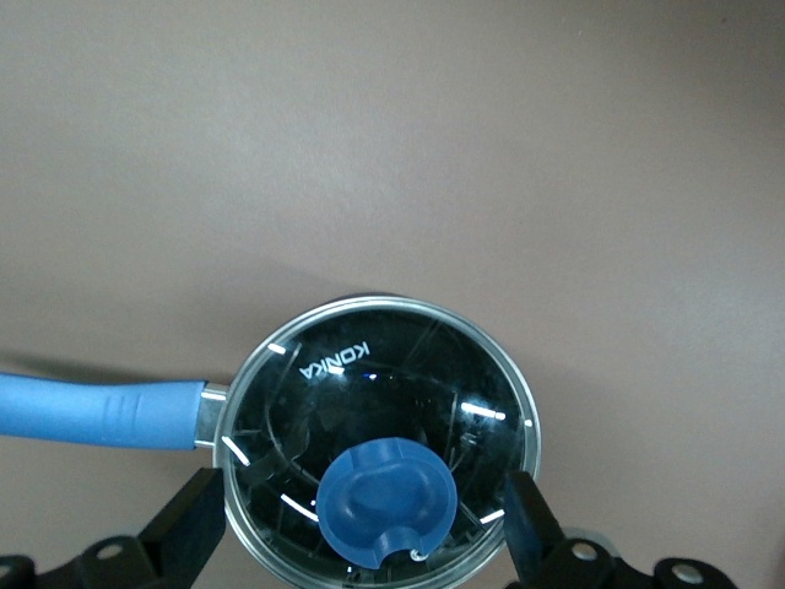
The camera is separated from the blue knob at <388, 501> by 20.4 cm.
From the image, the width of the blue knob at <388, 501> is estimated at 6.0 cm.
